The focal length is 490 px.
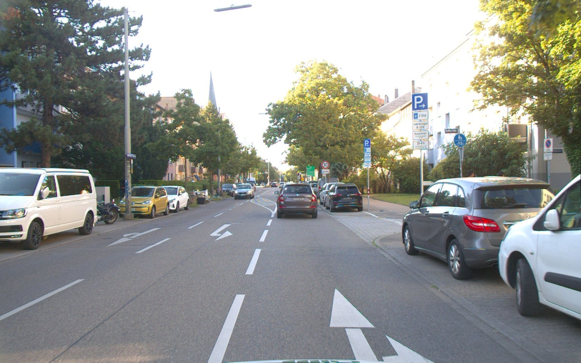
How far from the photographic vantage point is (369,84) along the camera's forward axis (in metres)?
47.4

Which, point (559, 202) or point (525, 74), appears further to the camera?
point (525, 74)

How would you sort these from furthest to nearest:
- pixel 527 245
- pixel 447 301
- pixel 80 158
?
pixel 80 158
pixel 447 301
pixel 527 245

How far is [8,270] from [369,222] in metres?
11.9

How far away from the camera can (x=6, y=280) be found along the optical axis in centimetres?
843

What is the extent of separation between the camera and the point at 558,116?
858 inches

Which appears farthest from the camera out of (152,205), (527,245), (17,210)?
(152,205)

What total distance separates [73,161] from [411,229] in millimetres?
32492

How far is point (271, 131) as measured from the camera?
46349 millimetres

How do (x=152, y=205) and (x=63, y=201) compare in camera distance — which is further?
(x=152, y=205)

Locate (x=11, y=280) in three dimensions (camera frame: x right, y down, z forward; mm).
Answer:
(-4922, 1682, 8459)

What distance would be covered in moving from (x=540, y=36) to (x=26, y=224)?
11.8m

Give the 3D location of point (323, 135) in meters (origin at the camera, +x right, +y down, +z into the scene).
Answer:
(2.15, -3.14, 37.49)

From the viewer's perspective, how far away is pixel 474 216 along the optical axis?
290 inches

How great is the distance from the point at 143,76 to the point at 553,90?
21.9m

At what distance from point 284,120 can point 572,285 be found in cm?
4411

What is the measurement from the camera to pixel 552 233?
5150 mm

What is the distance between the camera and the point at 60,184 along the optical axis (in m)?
13.9

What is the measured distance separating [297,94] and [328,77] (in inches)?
251

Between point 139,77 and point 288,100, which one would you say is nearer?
point 139,77

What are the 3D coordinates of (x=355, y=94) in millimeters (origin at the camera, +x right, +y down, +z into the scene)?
(5564, -7442, 45308)

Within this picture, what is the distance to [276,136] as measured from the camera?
45495mm

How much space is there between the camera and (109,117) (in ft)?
79.3
